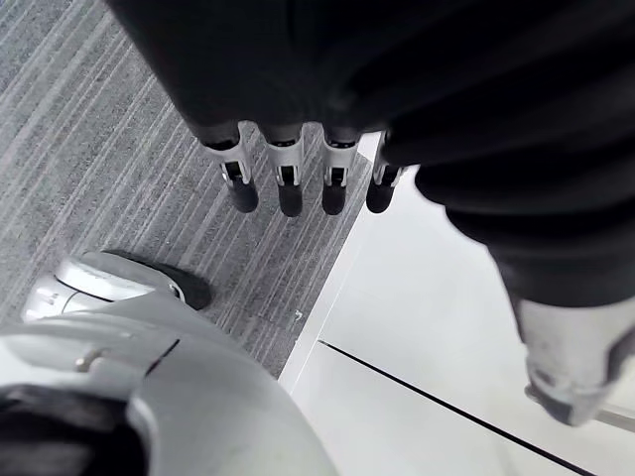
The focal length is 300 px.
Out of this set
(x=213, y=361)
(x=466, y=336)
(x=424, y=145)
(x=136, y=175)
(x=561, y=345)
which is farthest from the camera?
(x=136, y=175)

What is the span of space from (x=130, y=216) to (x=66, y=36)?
31.1 cm

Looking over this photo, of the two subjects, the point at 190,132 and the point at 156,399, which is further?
the point at 190,132

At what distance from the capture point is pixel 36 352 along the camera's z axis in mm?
115

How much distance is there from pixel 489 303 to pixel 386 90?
0.24 m

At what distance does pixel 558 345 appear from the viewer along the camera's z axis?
0.338ft

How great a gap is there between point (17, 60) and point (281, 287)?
0.56 meters

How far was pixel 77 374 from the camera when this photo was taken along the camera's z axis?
0.364 ft

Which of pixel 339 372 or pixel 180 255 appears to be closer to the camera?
pixel 339 372

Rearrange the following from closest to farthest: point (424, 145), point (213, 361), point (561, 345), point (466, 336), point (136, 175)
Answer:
1. point (424, 145)
2. point (561, 345)
3. point (213, 361)
4. point (466, 336)
5. point (136, 175)

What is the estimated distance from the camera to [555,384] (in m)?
0.12

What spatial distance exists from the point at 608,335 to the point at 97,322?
0.685 ft

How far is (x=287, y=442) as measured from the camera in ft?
0.38

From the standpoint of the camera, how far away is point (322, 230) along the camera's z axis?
62.9 centimetres

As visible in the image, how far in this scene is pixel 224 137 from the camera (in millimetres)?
103

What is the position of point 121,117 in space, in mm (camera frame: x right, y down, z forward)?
(-346, -214, 510)

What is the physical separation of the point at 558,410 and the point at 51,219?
0.64m

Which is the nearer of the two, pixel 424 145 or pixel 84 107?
pixel 424 145

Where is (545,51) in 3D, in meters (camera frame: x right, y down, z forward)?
(0.034, -0.030, 0.046)

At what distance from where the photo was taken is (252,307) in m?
0.57

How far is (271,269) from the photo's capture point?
1.922ft

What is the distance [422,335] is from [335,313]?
0.741ft

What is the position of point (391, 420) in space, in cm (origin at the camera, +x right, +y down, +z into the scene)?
(6.2, 16.9, 28.7)
